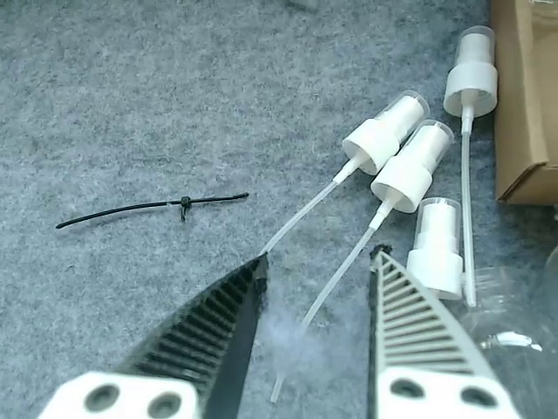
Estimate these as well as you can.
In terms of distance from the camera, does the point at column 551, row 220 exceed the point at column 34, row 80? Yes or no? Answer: No.
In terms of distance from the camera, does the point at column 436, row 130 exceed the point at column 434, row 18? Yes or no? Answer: No.
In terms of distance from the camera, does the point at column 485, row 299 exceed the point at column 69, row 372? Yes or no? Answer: No.
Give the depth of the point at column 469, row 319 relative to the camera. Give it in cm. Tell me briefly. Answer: The point at column 469, row 319 sits about 14.9cm away.
